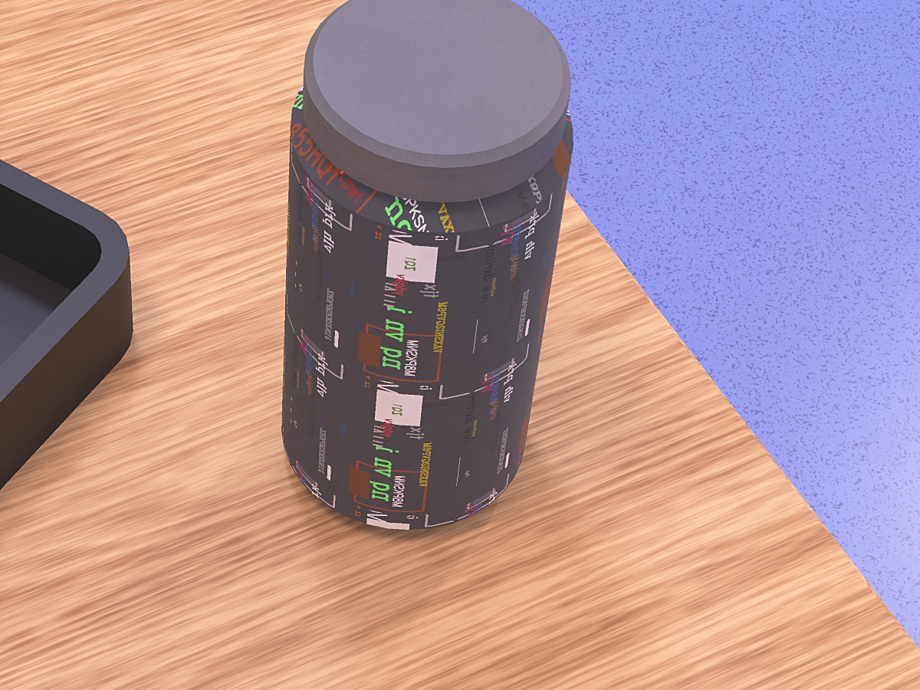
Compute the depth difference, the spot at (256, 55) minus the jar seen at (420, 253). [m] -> 0.199 m
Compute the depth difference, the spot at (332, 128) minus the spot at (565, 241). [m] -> -0.171 m
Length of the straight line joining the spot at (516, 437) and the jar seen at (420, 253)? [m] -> 0.093 m
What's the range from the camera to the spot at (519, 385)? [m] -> 0.585 m
